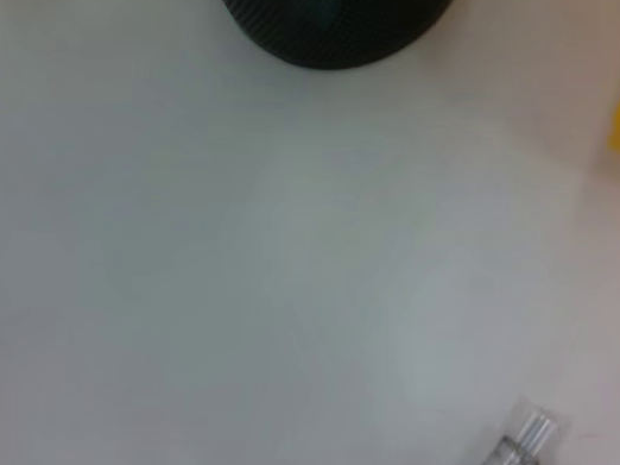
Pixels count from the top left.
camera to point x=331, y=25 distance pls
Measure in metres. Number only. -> 0.195
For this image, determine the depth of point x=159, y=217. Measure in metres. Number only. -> 0.224
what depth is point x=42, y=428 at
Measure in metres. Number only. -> 0.219
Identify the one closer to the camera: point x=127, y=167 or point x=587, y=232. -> point x=587, y=232
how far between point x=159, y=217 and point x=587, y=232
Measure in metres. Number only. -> 0.125
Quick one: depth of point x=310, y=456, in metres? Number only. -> 0.202
